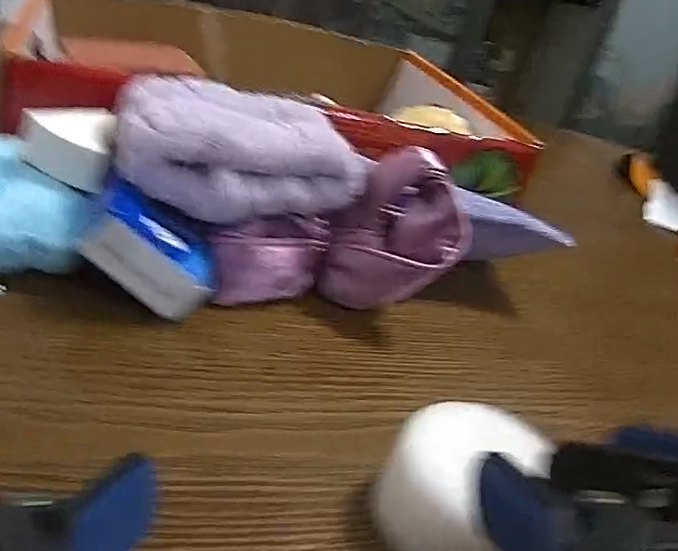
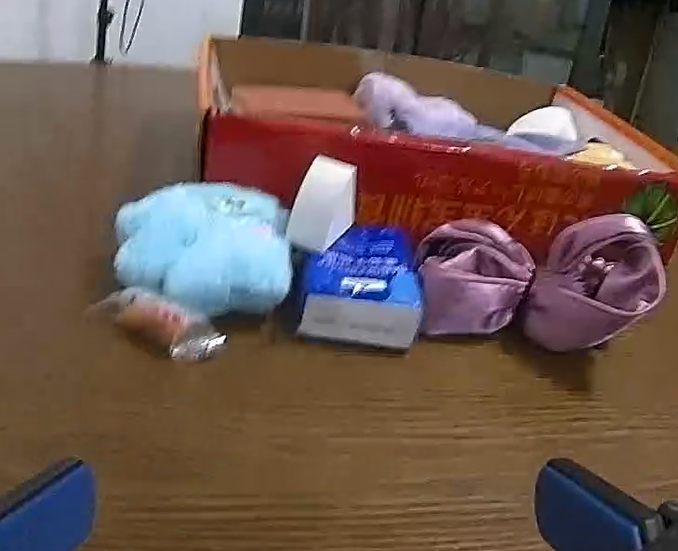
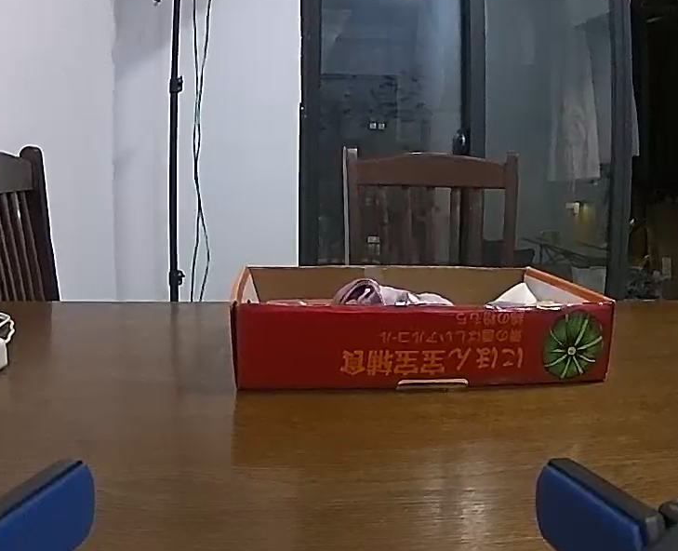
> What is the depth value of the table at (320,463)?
About 416 mm.
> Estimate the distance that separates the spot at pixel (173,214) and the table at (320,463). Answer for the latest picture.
roughly 1664 mm
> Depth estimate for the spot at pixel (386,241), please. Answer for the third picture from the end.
I'd say 318 mm.
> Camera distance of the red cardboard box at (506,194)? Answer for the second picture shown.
About 402 mm.
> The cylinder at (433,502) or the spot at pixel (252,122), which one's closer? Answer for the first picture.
The cylinder at (433,502) is nearer.
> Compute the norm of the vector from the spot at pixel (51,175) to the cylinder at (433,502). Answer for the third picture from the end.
I'd say 206 mm.
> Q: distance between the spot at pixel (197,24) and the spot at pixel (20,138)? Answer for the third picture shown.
About 971 mm.
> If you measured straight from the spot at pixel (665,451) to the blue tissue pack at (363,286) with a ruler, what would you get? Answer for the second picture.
approx 158 mm
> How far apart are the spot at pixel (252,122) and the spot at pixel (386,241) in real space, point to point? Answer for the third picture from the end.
Just about 82 mm.
